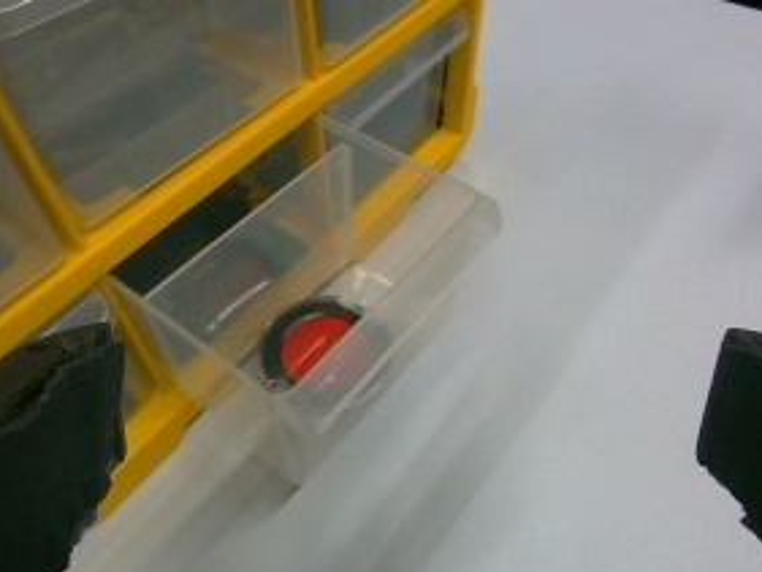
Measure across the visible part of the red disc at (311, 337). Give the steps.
Actual size ≈ 3.3 cm
Edges: (285, 365), (332, 316)
Size in the image = √((332 − 285)² + (365 − 316)²) = 68 px
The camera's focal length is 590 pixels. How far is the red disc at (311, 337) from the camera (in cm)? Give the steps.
Depth = focal length × actual size / size in the image = 590 × 3.3 / 68 = 28.6 cm
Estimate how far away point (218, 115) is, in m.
0.221
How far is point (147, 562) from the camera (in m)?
0.252
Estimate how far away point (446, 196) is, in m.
0.238
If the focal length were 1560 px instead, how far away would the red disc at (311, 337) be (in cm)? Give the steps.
Depth = focal length × actual size / size in the image = 1560 × 3.3 / 68 = 75.7 cm
